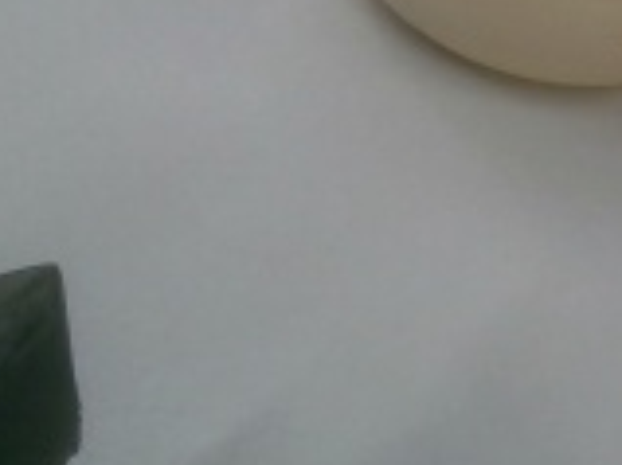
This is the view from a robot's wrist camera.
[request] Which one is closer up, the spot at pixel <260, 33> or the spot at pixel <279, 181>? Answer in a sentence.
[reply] Of the spot at pixel <260, 33> and the spot at pixel <279, 181>, the camera is closer to the spot at pixel <279, 181>.
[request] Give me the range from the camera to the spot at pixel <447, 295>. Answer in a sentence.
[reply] From the lens, the spot at pixel <447, 295> is about 15.9 cm away.
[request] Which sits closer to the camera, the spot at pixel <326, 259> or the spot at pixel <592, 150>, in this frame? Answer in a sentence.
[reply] Between the spot at pixel <326, 259> and the spot at pixel <592, 150>, the one more in the foreground is the spot at pixel <326, 259>.
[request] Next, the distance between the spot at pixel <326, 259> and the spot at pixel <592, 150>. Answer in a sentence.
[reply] As the crow flies, the spot at pixel <326, 259> to the spot at pixel <592, 150> is 7.0 cm.
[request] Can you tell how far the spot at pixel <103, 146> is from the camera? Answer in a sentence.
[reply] The distance from the camera to the spot at pixel <103, 146> is 17.4 cm.
